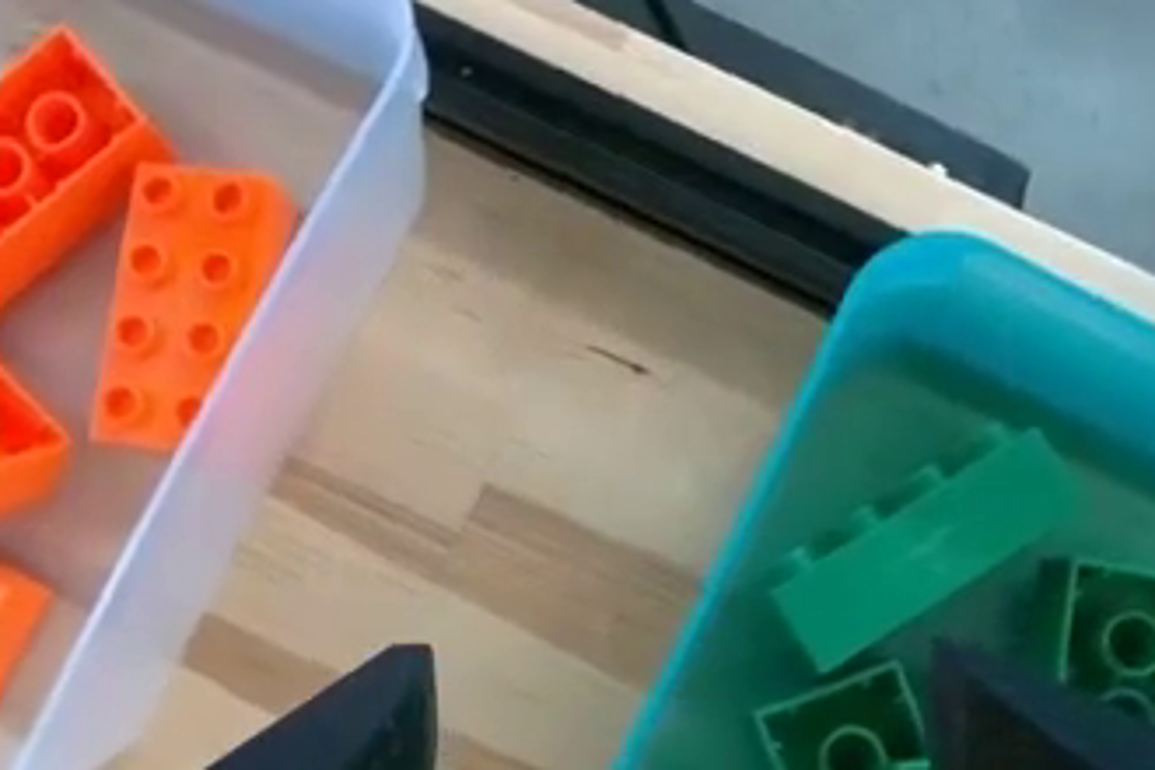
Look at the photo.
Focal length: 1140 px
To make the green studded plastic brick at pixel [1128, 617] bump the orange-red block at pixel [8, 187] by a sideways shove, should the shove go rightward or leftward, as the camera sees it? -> Leftward.
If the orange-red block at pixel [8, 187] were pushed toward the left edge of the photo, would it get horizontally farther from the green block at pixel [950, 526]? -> Yes.
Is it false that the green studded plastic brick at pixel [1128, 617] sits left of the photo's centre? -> Yes.
